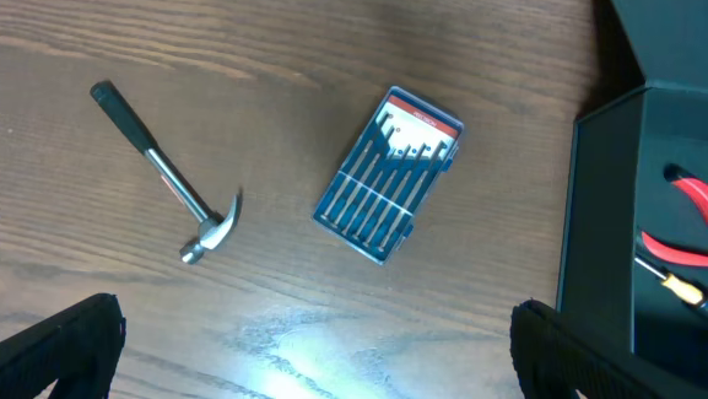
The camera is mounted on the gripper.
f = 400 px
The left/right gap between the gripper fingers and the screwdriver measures 27.0 cm right.
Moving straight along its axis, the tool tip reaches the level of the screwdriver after 15.2 cm.
